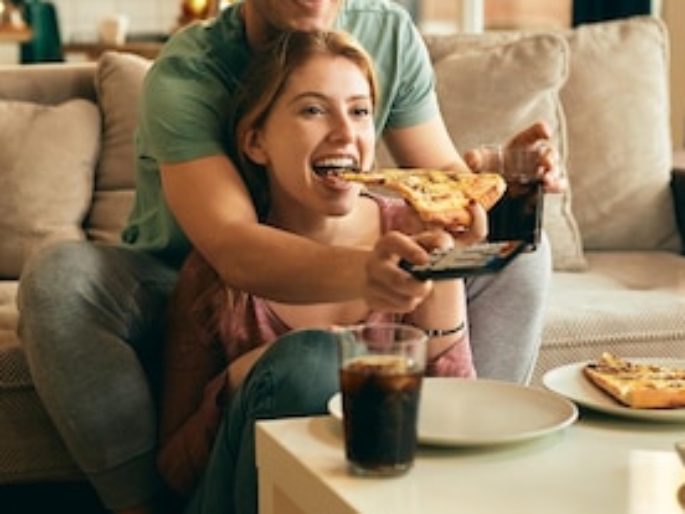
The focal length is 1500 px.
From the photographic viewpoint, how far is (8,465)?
7.11 feet

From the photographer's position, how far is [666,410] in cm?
155

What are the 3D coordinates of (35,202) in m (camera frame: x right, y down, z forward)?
(-0.57, -0.10, 2.74)

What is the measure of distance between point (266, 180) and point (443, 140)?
16.1 inches

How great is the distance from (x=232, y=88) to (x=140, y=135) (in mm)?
159

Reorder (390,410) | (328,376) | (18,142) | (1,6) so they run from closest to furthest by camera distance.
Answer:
(390,410) < (328,376) < (18,142) < (1,6)

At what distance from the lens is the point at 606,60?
10.0 ft

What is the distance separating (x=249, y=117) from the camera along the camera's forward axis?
1979mm

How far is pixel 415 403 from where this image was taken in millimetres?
1353

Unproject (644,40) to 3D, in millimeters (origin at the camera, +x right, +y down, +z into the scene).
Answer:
(606, -436, 3102)

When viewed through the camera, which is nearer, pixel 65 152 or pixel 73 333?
pixel 73 333

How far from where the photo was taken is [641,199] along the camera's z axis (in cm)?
302

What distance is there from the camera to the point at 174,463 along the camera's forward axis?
2022 mm

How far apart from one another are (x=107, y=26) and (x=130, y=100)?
4187 mm

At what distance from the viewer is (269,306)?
6.50ft

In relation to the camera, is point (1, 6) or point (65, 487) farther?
point (1, 6)

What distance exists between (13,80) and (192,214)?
1131 mm

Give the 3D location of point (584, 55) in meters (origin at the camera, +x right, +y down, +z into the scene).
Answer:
(0.48, -0.40, 3.05)

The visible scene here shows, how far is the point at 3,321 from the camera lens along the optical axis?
232cm

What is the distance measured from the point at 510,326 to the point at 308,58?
1.65ft

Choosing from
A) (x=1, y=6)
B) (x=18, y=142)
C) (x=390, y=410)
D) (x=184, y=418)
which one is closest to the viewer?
(x=390, y=410)

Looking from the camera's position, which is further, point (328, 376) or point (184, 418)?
point (184, 418)

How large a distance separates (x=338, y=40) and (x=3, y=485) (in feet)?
2.70
